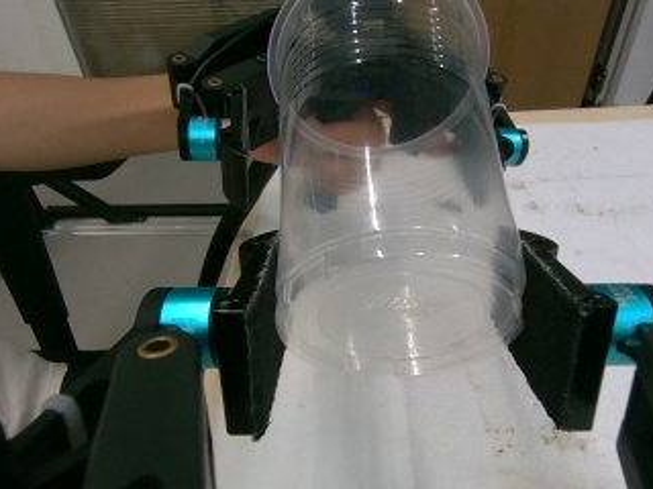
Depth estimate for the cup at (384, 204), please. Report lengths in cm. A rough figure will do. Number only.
8
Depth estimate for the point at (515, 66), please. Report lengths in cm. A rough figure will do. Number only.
172
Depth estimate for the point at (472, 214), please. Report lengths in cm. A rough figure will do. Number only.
8
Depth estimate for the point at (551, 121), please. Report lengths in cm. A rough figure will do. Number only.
53
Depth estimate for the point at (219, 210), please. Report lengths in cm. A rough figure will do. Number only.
150
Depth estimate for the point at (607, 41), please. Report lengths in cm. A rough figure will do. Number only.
171
